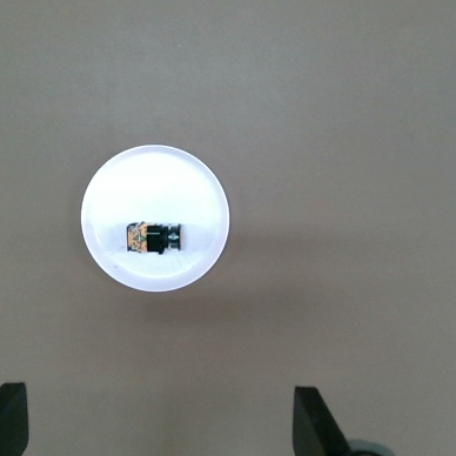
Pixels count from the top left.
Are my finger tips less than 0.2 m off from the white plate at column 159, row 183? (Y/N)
N
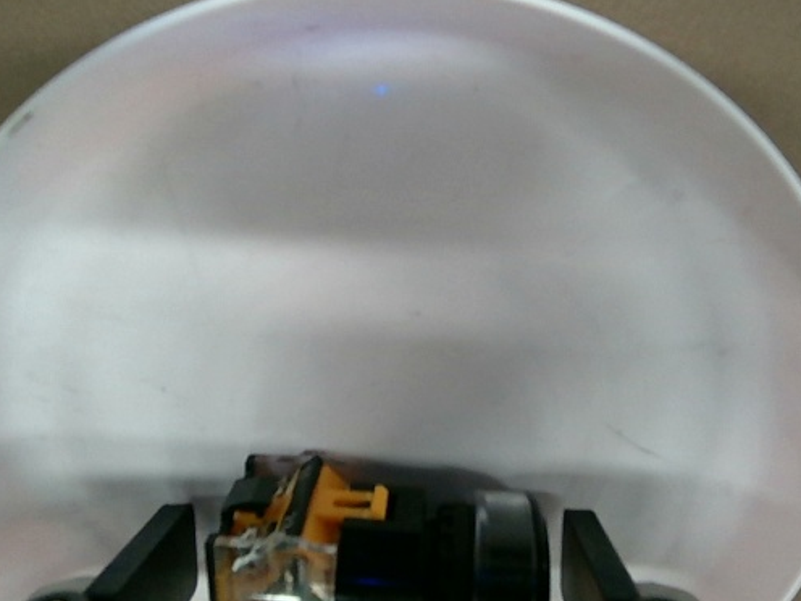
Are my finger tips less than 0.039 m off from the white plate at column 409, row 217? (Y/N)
N
